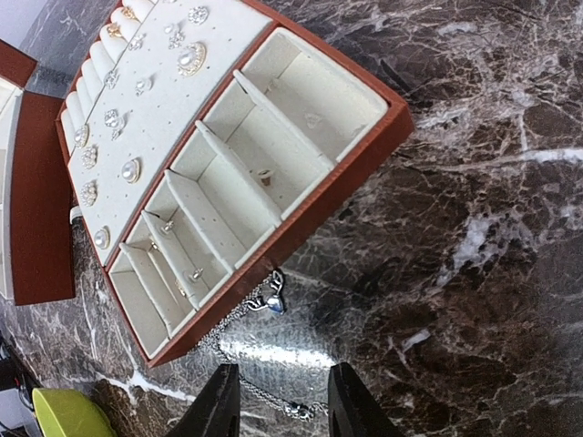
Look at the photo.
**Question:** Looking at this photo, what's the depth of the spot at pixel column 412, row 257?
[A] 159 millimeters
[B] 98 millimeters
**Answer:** B

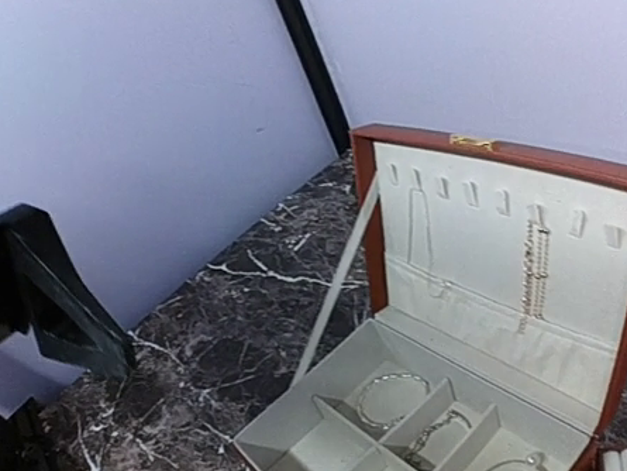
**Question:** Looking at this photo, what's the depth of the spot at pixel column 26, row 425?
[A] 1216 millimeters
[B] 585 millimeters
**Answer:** B

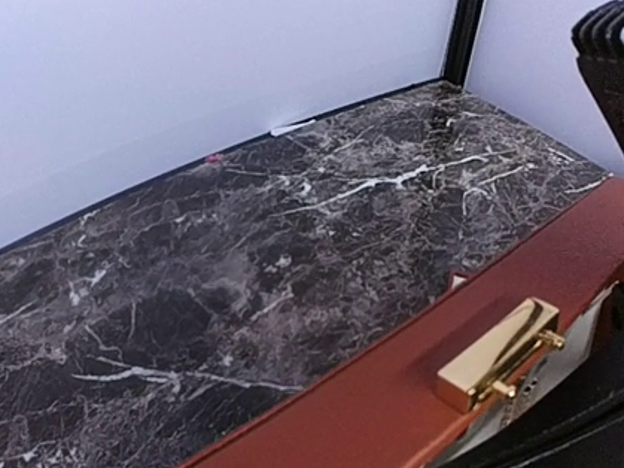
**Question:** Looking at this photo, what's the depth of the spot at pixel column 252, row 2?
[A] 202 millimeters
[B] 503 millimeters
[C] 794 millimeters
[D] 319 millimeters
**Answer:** B

